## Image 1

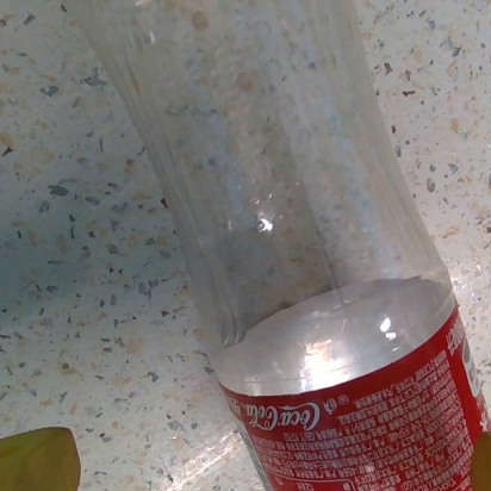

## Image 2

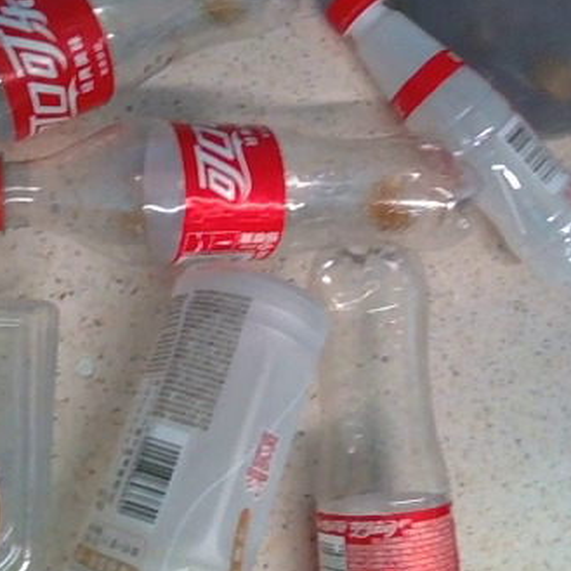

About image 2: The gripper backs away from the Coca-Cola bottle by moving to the right.
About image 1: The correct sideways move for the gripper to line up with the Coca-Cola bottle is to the right.
